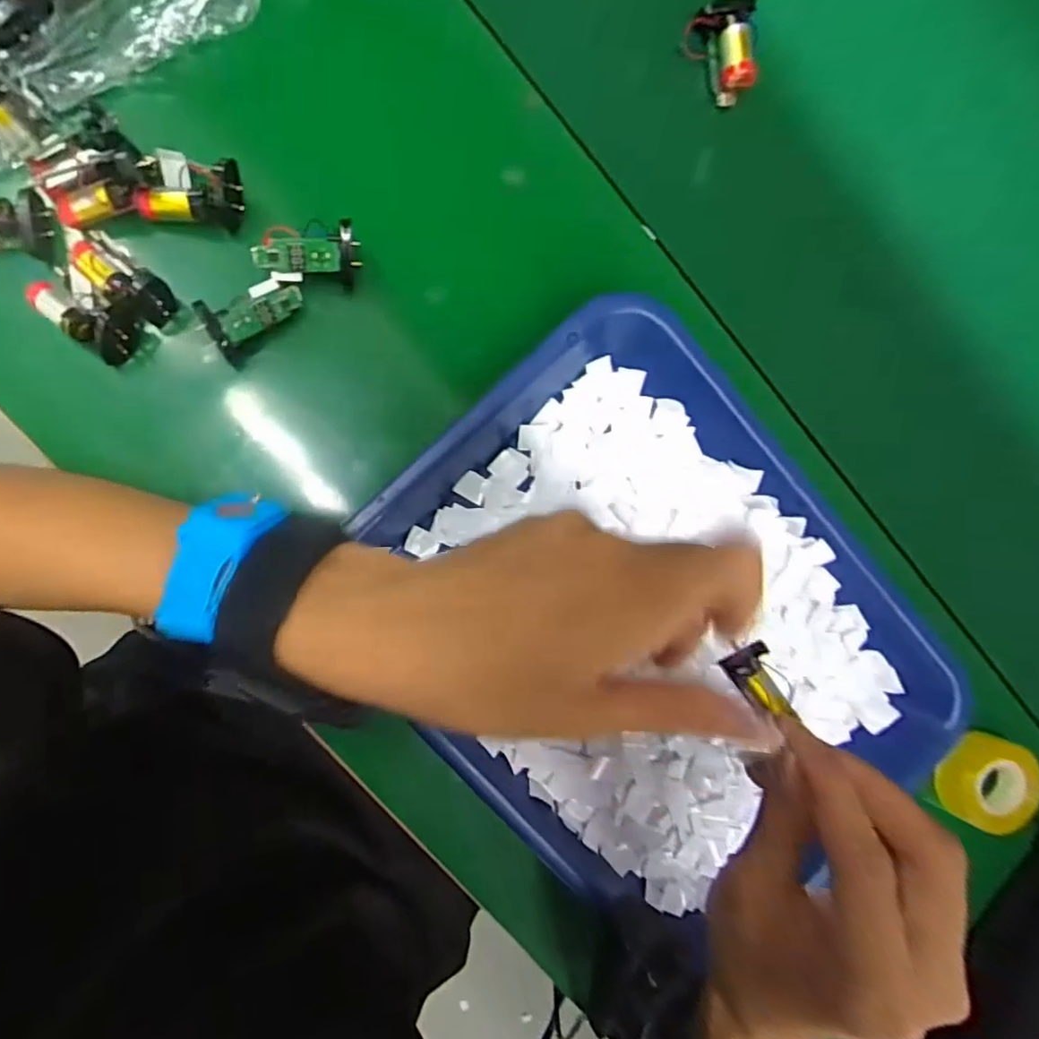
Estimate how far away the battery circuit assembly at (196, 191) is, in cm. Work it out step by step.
Endpoints: (133, 193), (246, 208)
Real size ≈ 5.9 cm
Size in pixels = √((246 − 133)² + (208 − 193)²) = 114 px
Focal length ≈ 600 px
Depth = focal length × real size / size in pixels = 600 × 5.9 / 114 = 31.1 cm
